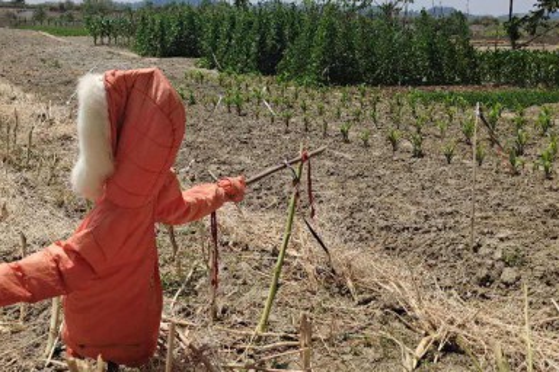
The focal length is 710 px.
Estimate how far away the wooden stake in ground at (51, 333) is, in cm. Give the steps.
Endpoints: (58, 297), (48, 361)
Real size ≈ 26.4 cm
Apparent size = √((58 − 48)² + (361 − 297)²) = 65 px
Distance = focal length × real size ÷ apparent size = 710 × 26.4 ÷ 65 = 288.4 cm
